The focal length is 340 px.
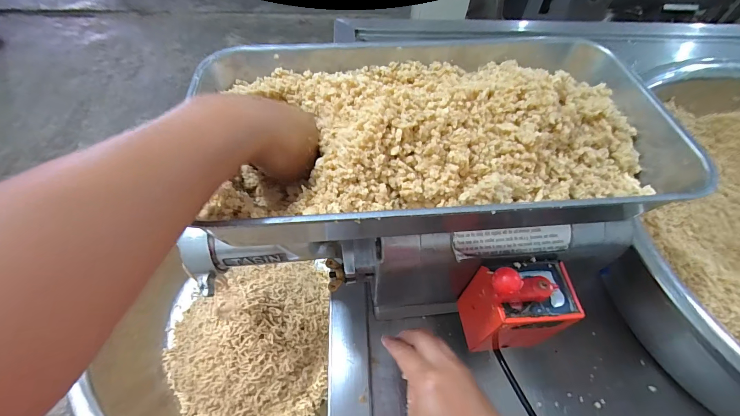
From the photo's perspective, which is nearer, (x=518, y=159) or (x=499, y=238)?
(x=518, y=159)

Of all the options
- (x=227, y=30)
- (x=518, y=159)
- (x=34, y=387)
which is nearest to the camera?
(x=34, y=387)

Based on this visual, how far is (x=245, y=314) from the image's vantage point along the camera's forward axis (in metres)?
0.605

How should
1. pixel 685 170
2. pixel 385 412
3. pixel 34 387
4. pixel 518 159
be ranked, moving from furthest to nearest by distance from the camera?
1. pixel 385 412
2. pixel 685 170
3. pixel 518 159
4. pixel 34 387

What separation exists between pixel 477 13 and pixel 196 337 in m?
2.139

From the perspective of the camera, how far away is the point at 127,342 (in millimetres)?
692

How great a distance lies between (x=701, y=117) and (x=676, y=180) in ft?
1.527

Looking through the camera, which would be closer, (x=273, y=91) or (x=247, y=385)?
(x=273, y=91)

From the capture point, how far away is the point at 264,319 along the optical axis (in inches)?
24.76

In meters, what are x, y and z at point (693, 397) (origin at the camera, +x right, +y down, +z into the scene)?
(0.385, 0.227, 0.401)

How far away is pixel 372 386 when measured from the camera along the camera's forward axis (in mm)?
413

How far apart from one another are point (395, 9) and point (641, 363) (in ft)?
8.171

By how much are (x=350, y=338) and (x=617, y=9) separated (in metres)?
2.707

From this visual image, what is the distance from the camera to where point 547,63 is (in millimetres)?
352

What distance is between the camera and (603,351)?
0.452m

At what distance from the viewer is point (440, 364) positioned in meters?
0.291

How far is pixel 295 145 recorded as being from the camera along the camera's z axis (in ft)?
0.795

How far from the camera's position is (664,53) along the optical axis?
2.861ft

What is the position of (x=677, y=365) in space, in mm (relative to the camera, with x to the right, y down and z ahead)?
(360, 185, 394)

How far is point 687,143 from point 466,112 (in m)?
0.179

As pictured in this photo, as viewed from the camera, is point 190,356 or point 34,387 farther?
point 190,356

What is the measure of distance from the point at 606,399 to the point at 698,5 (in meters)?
2.445

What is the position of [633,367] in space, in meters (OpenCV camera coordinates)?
(0.345, 0.209, 0.441)
